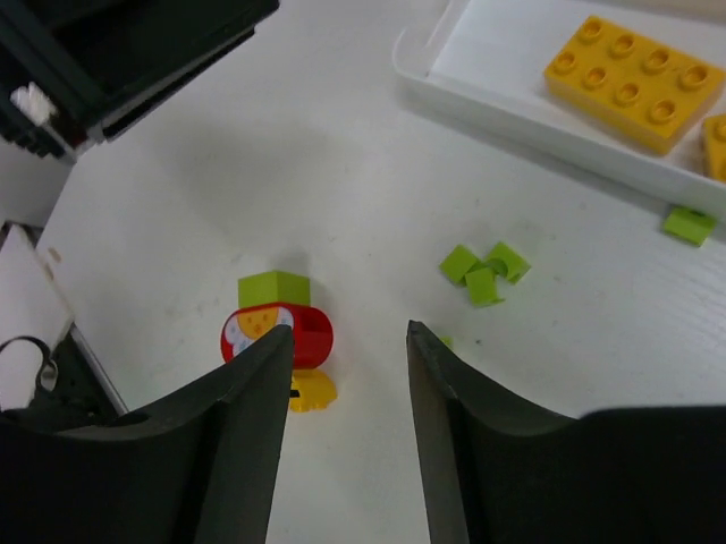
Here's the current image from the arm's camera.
Would it be wrong to say the gripper is to the right of the small lime brick at pixel <686, 223> in the wrist camera image?
yes

With x counting up from the image's left edge, would assigning the short green brick at pixel <276, 286>'s x to the small lime brick at pixel <686, 223> by mistake give an x that is too small or too large?
too small

If you read the photo like a line of English text, does the small yellow brick at pixel <649, 90> come after or before the middle?
after

Looking from the camera, should the label 'the short green brick at pixel <276, 286> is on the right of the small yellow brick at pixel <649, 90>' be rejected?
yes

